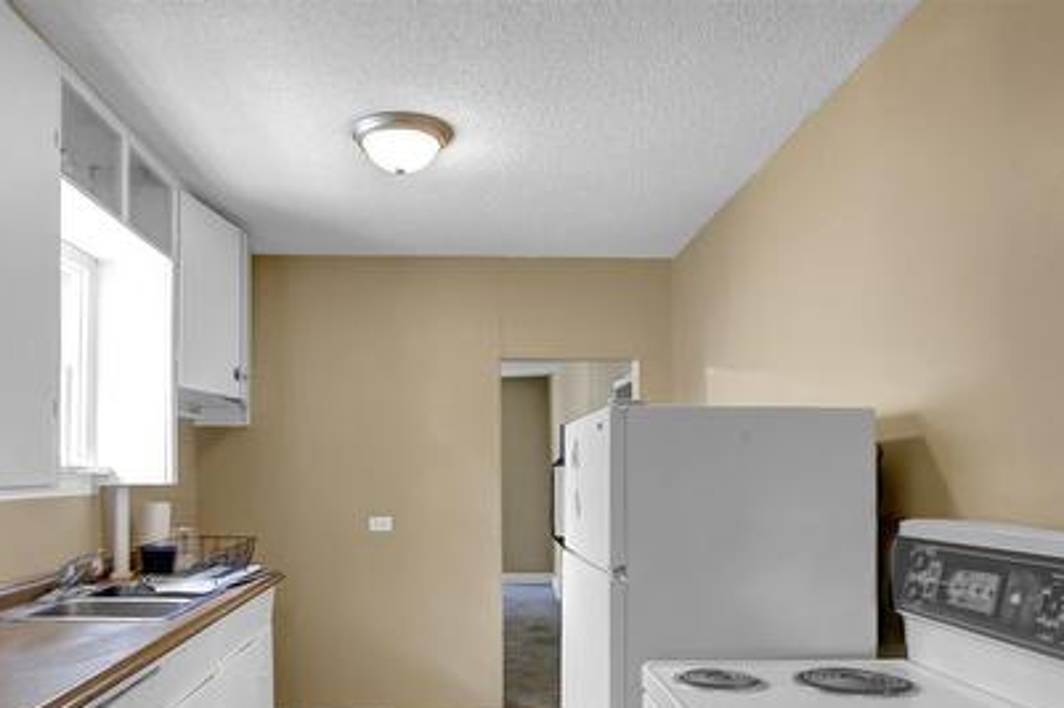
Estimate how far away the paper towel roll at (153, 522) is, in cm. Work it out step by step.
Opposite edges: (155, 500), (155, 543)
True span: about 17.8 cm
Apparent span = 543 - 500 = 43 px
Focal length: about 730 px
Distance from the camera = focal length * true span / apparent span = 730 * 17.8 / 43 = 302.2 cm
